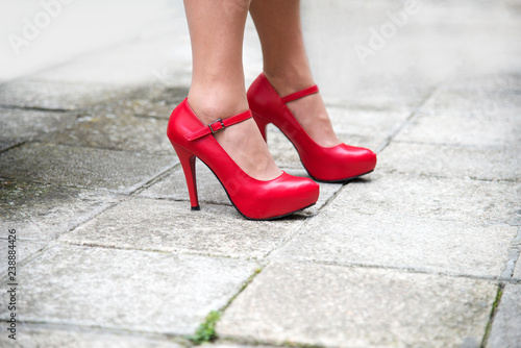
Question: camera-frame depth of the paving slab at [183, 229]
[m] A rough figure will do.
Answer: I'd estimate 1.3 m.

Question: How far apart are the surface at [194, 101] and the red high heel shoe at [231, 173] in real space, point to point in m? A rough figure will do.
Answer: roughly 0.1 m

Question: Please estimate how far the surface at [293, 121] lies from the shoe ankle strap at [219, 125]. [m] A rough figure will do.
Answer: Around 0.2 m, point to point.

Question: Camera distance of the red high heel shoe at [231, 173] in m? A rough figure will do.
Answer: The red high heel shoe at [231, 173] sits about 1.3 m away.

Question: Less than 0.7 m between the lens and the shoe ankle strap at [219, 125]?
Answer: no

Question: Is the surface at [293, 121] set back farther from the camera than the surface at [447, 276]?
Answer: yes

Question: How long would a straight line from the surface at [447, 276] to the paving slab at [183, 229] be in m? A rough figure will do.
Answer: Close to 0.4 m.

